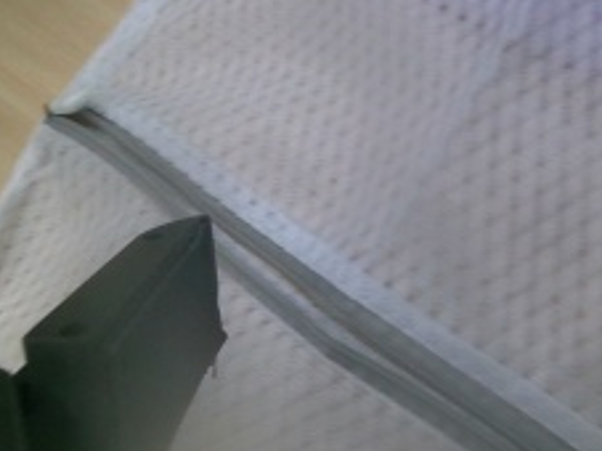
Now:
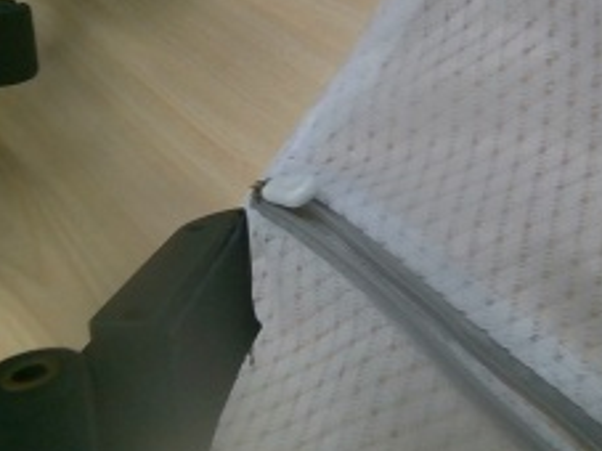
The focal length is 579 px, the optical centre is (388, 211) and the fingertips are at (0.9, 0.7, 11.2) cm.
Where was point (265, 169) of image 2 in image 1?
[59, 95]
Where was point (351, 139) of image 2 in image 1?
[132, 68]
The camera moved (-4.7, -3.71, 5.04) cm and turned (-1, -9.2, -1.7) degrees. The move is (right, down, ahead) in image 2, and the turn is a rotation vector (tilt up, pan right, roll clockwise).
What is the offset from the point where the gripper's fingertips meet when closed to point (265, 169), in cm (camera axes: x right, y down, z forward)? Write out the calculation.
In image 1: (59, 95)
Lens distortion: small
Without the rotation = (59, 95) rotated by (1, 9.2, 1.7) degrees = (175, 85)
Parallax in x = 175 - 265 = -90 px
Pixels from centre = 175 - 388 = -213 px
Depth = (focal length * move right - pixels from centre * move ahead) / parallax = (579 * (-4.7) - (-213) * 5.04) / (-90) = (-2721.3 - (-1073.52)) / (-90) = -1647.78 / (-90) = 18.3 cm
Right of the camera = (x - centre x) * depth / focal length = (265 - 388) * 18.3 / 579 = -3.9 cm
Down from the camera = (y - centre y) * depth / focal length = (169 - 211) * 18.3 / 579 = -1.3 cm
From the fingertips = (right, down, depth) - fingertips = (-3.9, -1.3, 18.3) - (0.9, 0.7, 11.2) = (-4.8, -2.0, 7.1) cm
Between the fingers? no
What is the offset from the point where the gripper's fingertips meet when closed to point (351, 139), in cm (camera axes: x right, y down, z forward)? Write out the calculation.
In image 1: (132, 68)
Lens distortion: small
Without the rotation = (132, 68) rotated by (1, 9.2, 1.7) degrees = (240, 59)
Parallax in x = 240 - 351 = -111 px
Pixels from centre = 240 - 388 = -148 px
Depth = (focal length * move right - pixels from centre * move ahead) / parallax = (579 * (-4.7) - (-148) * 5.04) / (-111) = (-2721.3 - (-745.92)) / (-111) = -1975.38 / (-111) = 17.8 cm
Right of the camera = (x - centre x) * depth / focal length = (351 - 388) * 17.8 / 579 = -1.1 cm
Down from the camera = (y - centre y) * depth / focal length = (139 - 211) * 17.8 / 579 = -2.2 cm
From the fingertips = (right, down, depth) - fingertips = (-1.1, -2.2, 17.8) - (0.9, 0.7, 11.2) = (-2.0, -2.9, 6.6) cm
Between the fingers? no
